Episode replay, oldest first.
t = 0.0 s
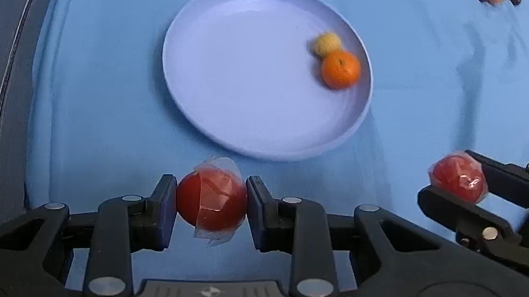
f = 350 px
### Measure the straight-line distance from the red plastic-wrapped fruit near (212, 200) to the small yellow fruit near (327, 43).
0.253 m.

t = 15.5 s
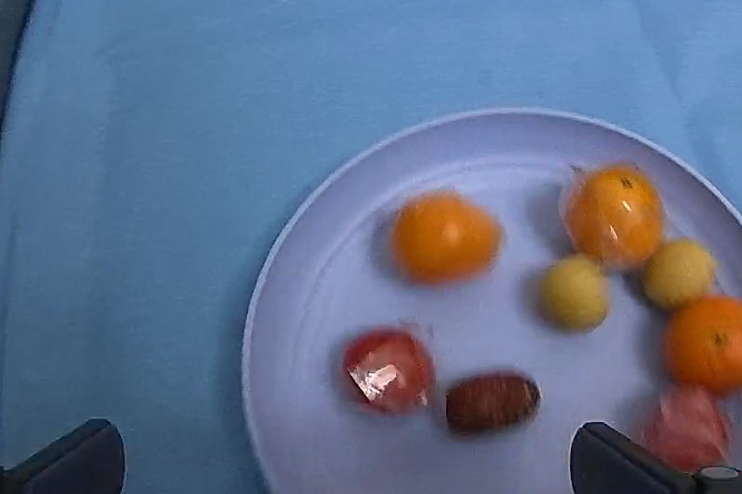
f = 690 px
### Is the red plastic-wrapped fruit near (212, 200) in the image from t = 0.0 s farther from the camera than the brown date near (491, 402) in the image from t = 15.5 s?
Nope.

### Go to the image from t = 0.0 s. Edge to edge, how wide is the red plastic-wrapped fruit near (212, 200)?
0.027 m.

